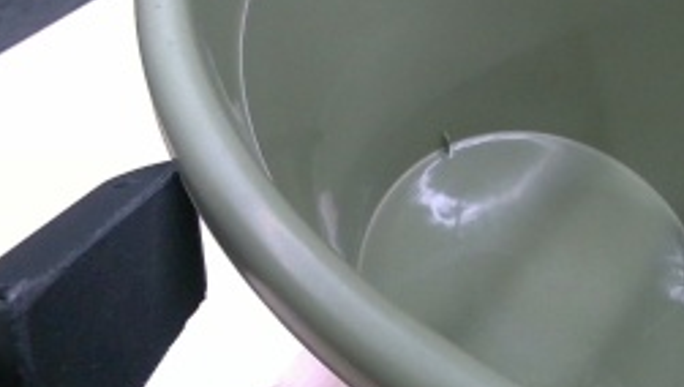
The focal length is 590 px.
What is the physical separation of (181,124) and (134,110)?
28.2cm

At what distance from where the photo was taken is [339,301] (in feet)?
0.217

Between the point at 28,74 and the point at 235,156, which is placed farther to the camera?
the point at 28,74

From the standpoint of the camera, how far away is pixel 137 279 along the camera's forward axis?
0.075 m

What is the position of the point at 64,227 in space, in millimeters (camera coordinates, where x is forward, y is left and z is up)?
(72, 31, -4)

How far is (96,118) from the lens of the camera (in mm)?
344

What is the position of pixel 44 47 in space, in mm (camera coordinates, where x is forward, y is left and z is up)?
(374, 174, 88)

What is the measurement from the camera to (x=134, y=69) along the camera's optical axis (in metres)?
0.359

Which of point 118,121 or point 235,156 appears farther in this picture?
point 118,121

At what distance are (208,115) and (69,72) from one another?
0.319 m

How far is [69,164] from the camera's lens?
330 mm

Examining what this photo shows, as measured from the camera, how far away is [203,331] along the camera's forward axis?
278 mm

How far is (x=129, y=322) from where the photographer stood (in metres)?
0.075

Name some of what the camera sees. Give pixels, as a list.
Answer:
- bucket [540,17]

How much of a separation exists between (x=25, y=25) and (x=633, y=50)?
4.764 feet

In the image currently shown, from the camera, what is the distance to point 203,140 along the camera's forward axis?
79 mm

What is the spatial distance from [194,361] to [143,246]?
21.0 cm
